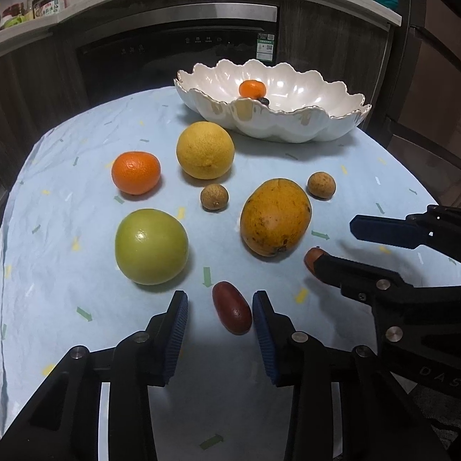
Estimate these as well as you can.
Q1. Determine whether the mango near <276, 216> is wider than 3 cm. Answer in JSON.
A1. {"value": true}

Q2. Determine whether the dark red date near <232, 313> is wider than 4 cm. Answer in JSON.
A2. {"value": false}

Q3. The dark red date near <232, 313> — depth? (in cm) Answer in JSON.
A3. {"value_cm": 11.8}

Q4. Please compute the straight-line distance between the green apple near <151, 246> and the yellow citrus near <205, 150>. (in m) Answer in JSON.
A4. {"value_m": 0.100}

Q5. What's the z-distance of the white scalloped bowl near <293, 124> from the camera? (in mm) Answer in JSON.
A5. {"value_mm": 187}

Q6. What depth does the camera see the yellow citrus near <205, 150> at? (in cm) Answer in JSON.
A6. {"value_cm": 17.0}

